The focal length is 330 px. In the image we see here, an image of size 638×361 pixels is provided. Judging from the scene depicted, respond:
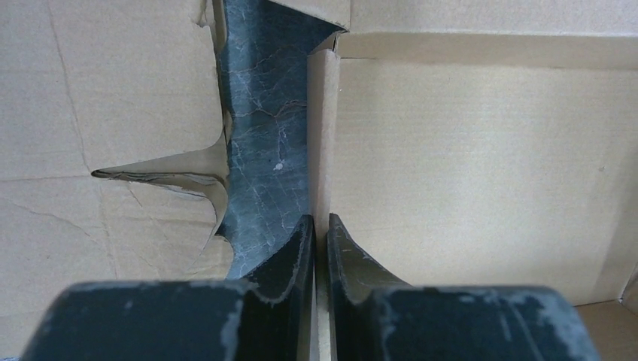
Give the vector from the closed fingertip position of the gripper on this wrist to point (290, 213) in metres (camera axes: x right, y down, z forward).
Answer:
(-0.016, -0.001, 0.029)

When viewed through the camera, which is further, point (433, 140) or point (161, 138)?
point (433, 140)

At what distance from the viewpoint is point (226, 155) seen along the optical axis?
0.490ft

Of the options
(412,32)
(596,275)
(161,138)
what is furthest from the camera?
(596,275)

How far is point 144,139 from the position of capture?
0.438 feet

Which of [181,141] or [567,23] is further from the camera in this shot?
[181,141]

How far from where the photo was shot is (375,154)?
0.177 metres

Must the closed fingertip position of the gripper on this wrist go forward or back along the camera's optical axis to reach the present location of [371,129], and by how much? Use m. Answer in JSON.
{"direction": "forward", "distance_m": 0.023}

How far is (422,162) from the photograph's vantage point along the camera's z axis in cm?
18.3

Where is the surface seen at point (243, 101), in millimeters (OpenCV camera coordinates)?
(-38, -38, 154)

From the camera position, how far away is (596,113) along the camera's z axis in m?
0.188

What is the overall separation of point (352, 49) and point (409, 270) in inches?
5.37

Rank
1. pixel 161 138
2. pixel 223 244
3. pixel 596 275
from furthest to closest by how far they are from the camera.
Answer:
pixel 596 275
pixel 223 244
pixel 161 138

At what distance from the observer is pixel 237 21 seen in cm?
14.3

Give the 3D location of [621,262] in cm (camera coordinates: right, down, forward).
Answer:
(21.8, 5.9, 23.7)

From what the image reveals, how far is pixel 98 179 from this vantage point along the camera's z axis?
0.138 metres

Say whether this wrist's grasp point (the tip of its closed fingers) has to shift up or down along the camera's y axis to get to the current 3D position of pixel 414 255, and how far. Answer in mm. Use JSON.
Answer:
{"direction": "down", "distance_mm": 27}

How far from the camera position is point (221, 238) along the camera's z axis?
0.524 ft

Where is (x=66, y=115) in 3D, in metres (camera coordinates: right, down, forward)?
(-0.102, -0.026, 0.128)

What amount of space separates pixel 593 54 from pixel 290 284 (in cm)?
19.2

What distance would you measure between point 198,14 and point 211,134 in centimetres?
4.5

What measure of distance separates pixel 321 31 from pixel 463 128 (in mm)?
93

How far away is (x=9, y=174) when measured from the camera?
131 millimetres

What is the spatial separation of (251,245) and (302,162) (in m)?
0.054

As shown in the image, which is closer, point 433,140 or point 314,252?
point 314,252

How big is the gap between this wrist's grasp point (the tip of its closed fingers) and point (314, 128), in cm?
4.2

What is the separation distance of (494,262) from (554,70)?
12.3cm
